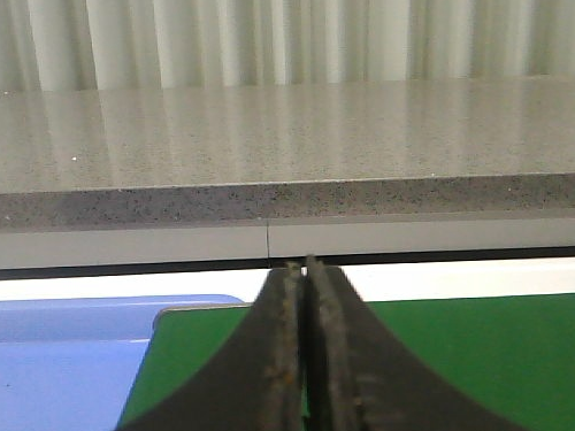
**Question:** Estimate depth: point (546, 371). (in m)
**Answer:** It's about 0.325 meters away.

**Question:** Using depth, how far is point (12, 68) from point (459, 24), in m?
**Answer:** They're about 0.866 meters apart.

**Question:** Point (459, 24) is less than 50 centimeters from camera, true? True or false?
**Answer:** false

